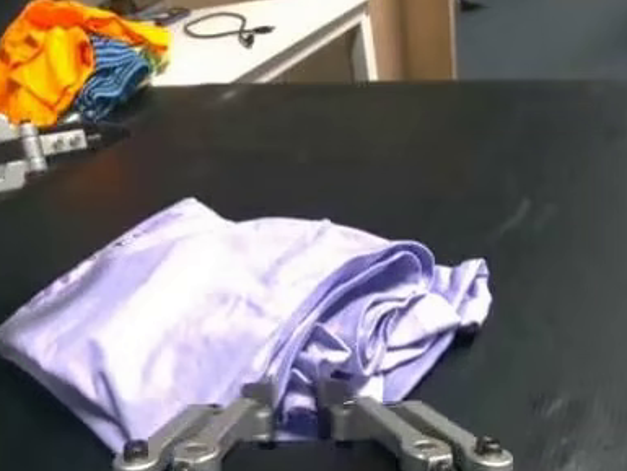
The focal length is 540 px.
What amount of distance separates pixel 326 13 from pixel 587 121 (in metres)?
0.77

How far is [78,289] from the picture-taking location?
1.125 ft

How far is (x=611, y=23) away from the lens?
2.96 metres

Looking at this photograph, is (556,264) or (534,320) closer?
(534,320)

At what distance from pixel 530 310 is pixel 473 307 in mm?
37

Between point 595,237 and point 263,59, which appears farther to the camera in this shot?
point 263,59

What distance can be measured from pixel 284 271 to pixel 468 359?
110 mm

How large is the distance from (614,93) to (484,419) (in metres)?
0.38

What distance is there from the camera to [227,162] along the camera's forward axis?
1.917ft

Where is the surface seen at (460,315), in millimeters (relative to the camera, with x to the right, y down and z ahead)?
(79, 43, 295)

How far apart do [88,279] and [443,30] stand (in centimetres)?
207.5

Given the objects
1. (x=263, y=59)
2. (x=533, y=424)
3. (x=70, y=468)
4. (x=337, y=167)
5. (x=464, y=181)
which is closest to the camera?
(x=533, y=424)

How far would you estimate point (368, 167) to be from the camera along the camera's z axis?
1.634 ft

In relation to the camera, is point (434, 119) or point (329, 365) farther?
point (434, 119)

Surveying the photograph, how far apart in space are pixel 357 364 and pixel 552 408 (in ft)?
0.30

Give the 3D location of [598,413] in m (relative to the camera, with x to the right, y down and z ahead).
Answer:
(0.129, 0.081, 0.249)

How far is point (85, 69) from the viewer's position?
0.85 meters

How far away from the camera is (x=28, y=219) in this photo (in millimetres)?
587

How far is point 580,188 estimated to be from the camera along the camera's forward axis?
398 mm

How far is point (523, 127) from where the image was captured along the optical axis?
19.36 inches

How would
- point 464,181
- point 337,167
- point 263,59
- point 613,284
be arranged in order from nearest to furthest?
point 613,284 → point 464,181 → point 337,167 → point 263,59

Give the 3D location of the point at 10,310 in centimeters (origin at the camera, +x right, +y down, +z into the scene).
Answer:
(-25.6, 6.3, 42.9)

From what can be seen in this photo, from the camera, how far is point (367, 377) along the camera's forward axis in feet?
0.87
